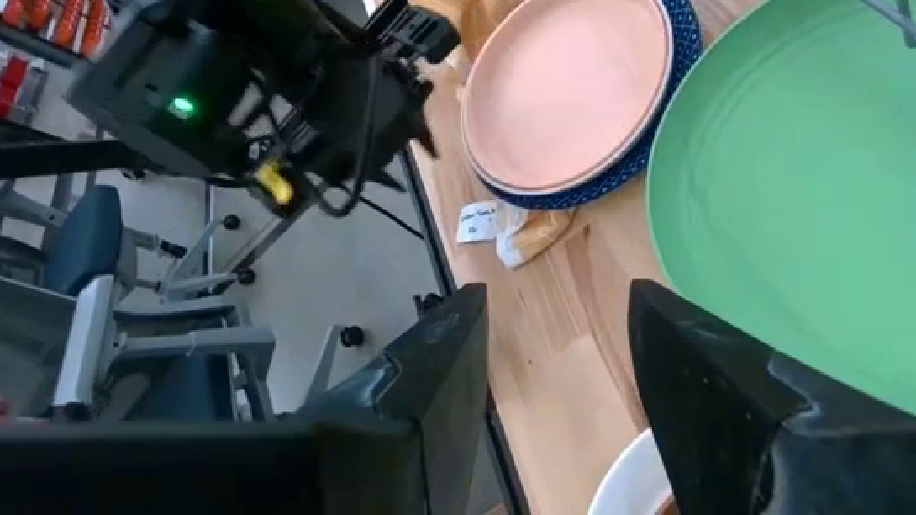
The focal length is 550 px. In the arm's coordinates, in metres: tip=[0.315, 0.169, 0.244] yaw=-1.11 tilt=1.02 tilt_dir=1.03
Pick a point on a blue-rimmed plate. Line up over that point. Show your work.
Blue-rimmed plate: at (678, 58)
Where the gripper would land: (852, 400)
Gap right in the image ~ -0.048 m
Gap up in the image ~ 0.229 m
Image right, in the arm's axes = (cos(yaw), sin(yaw)) = (cos(-1.11), sin(-1.11)) = (0.445, -0.896)
Image up, in the arm's axes = (-sin(yaw), cos(yaw)) = (0.896, 0.445)
Move = gap right * image right + gap up * image up = -0.048 * (0.445, -0.896) + 0.229 * (0.896, 0.445) = (0.184, 0.145) m
New position = tip + move = (0.315, 0.169) + (0.184, 0.145) = (0.499, 0.314) m
Distance to move = sqrt(0.184**2 + 0.145**2) = 0.234 m
Lined up before the move (within 0.02 m)? 0.234 >= 0.02, so no
